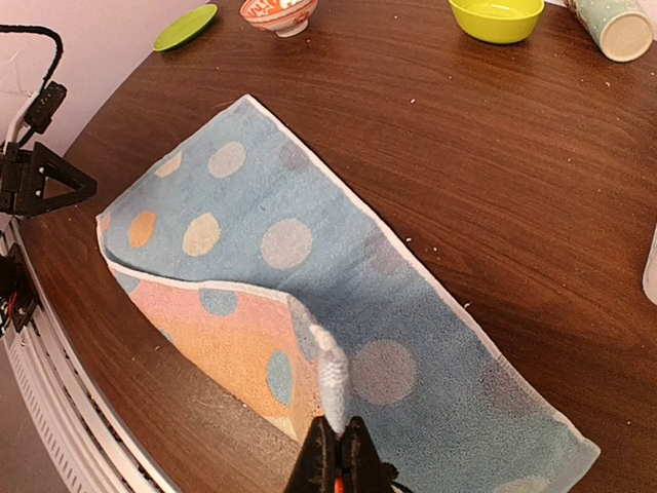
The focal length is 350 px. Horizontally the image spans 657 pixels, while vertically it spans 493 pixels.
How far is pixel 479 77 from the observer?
1.019 ft

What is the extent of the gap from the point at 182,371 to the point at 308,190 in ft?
0.63

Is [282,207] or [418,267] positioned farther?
[282,207]

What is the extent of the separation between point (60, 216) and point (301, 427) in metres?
0.49

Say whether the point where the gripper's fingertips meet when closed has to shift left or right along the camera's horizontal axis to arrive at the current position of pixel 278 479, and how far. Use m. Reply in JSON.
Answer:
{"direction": "left", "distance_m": 0.041}

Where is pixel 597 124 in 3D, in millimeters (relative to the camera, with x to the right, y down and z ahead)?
(251, -114, 251)

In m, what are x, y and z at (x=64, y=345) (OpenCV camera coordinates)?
(-0.322, 0.121, 0.317)

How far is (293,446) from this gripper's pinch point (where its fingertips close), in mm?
155

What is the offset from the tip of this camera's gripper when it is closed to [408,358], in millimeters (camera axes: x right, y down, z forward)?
(48, 22, 130)

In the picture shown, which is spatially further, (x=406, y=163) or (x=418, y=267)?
(x=406, y=163)

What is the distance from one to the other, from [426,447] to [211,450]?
16.2 cm

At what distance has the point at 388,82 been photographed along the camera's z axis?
1.111 feet

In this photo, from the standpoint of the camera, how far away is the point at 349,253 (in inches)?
10.50

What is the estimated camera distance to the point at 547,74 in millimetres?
290

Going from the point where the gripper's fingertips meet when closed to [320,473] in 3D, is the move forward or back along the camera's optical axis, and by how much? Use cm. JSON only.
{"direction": "back", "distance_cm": 2.9}

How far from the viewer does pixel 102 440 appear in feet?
0.83

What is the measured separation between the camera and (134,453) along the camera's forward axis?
24.0 cm

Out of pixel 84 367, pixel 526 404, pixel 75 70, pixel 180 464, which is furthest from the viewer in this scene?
pixel 75 70

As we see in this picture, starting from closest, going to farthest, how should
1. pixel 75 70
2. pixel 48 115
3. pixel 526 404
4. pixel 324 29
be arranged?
1. pixel 526 404
2. pixel 48 115
3. pixel 324 29
4. pixel 75 70

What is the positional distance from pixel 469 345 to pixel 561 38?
38.0 cm

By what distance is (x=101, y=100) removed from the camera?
0.58 m

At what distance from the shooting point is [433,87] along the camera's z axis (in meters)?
0.32

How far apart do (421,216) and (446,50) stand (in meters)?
0.22

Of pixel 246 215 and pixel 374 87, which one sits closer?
pixel 246 215

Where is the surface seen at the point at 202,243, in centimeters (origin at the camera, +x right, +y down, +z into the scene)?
(-12.2, -0.1, 31.1)

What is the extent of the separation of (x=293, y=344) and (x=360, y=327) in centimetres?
4.9

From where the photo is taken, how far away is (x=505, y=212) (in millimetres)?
246
